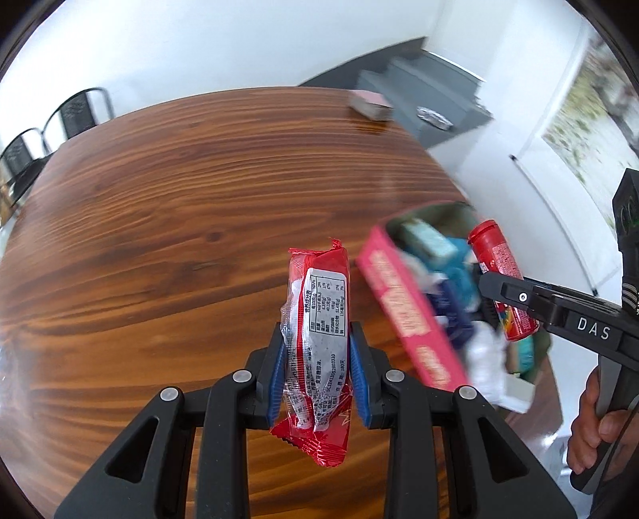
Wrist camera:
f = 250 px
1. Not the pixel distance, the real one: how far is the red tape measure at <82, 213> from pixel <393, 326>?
not in this picture
2. Locate a soft snack packet with one point.
<315, 343>
